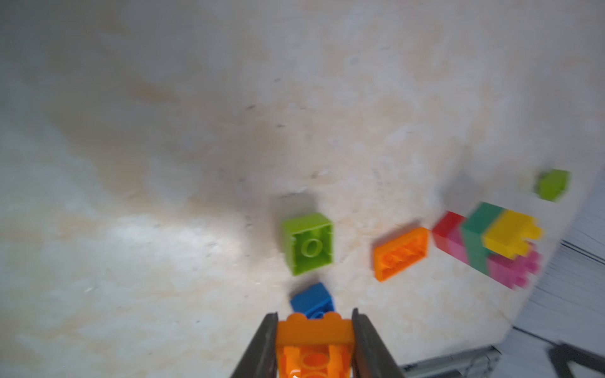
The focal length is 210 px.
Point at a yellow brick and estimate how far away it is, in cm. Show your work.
Pixel: (513, 227)
Opposite edges: (497, 253), (528, 216)
Size in the image = sqrt((528 - 497)^2 + (253 - 216)^2) = 48 px
Actual size: about 3.6 cm
Distance from the camera = focal length * actual size / size in the image = 210 * 3.6 / 48 = 15.8 cm
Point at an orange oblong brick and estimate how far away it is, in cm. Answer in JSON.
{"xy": [404, 251], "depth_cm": 20.4}
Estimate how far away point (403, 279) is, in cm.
23.8
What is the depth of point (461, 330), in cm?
36.3
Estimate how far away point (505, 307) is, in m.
0.436
